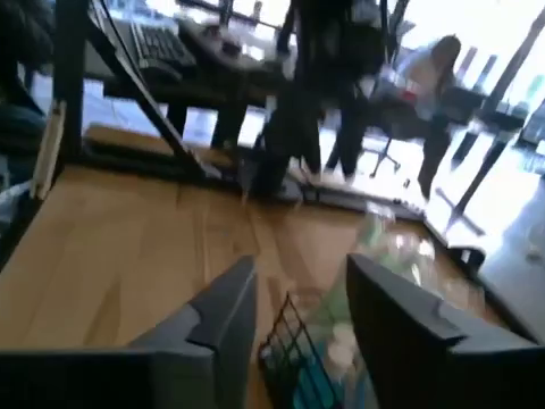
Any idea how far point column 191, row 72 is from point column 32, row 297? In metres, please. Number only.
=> 0.776
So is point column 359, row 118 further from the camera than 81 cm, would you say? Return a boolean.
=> False
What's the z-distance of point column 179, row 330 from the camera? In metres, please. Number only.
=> 0.063
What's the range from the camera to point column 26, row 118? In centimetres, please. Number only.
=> 63.1
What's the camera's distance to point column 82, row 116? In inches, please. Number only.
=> 22.9
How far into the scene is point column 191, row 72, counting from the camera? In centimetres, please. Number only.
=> 101.2
